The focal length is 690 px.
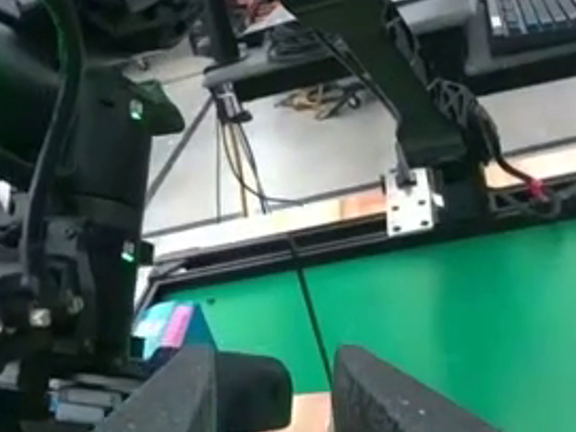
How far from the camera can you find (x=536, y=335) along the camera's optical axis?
58.5cm

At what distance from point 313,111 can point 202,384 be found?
4173 millimetres

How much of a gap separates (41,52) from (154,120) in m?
0.059

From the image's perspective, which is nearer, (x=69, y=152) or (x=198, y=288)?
(x=69, y=152)

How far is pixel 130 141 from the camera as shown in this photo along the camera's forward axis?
283 millimetres

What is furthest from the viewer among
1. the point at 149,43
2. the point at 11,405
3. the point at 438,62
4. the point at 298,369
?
the point at 438,62

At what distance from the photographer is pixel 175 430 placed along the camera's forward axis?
7.3 cm

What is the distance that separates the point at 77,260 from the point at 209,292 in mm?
563

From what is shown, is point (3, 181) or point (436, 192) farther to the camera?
point (436, 192)

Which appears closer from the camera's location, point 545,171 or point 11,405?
point 11,405

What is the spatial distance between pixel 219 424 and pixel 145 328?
7.90 inches

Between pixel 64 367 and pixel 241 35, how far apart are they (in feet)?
3.623

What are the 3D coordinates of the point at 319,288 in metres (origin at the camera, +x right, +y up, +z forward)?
(0.032, -0.078, 0.742)

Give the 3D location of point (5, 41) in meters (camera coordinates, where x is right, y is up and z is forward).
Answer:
(-0.101, 0.063, 0.240)

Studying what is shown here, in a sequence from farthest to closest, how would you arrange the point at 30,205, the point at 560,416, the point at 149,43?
the point at 560,416 → the point at 149,43 → the point at 30,205

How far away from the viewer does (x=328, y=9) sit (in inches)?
20.54

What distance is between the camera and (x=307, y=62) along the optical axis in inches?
45.58

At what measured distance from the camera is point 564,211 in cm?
73.4

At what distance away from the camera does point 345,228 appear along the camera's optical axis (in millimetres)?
825

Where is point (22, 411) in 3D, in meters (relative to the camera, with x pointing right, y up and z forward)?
(-0.105, -0.077, 0.260)

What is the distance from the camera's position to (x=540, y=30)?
106.6 centimetres

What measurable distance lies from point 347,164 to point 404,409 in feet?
10.840

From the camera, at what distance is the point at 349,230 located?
82.2 cm
